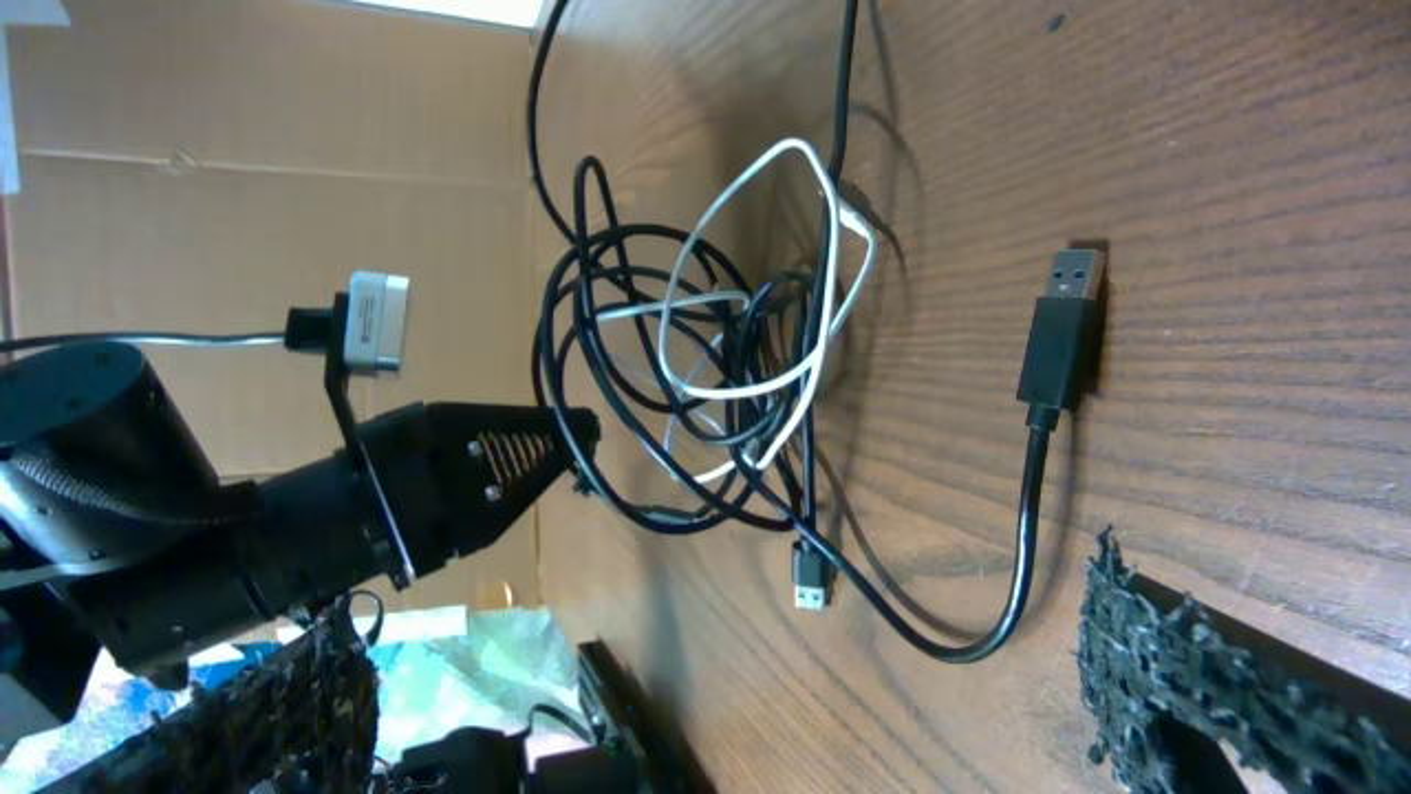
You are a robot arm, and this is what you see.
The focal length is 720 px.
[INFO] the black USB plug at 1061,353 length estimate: 4.4 cm
